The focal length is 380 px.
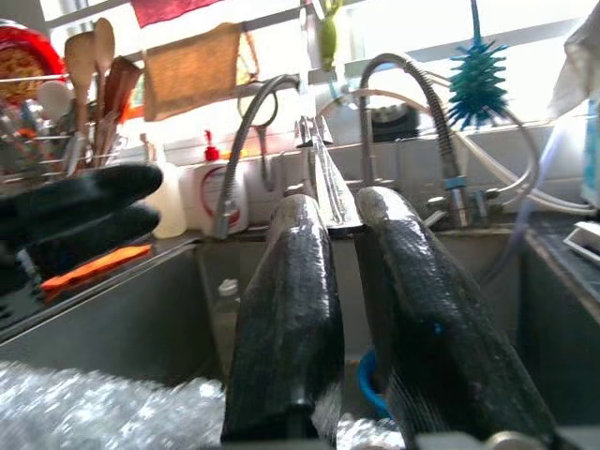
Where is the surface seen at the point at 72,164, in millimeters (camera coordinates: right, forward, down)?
(-415, 680, -100)

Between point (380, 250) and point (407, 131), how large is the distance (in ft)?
1.833

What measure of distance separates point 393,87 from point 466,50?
161 millimetres

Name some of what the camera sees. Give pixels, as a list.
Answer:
- fork handle (330,192)

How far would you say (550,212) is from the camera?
498 mm

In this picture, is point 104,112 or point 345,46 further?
point 104,112

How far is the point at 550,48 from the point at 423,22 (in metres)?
0.189

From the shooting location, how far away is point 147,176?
219 mm

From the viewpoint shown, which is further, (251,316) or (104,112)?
(104,112)

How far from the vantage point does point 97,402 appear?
0.657 ft

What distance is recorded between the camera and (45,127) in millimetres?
647

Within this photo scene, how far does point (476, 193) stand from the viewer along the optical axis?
1.252 feet

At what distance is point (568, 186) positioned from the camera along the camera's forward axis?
50.4 cm

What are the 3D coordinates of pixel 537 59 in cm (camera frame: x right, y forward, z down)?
(35.2, 54.1, -23.4)

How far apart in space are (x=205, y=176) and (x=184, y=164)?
0.200m

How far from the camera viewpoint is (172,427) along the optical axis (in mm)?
175

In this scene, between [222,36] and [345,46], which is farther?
[222,36]

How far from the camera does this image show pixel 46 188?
0.188m
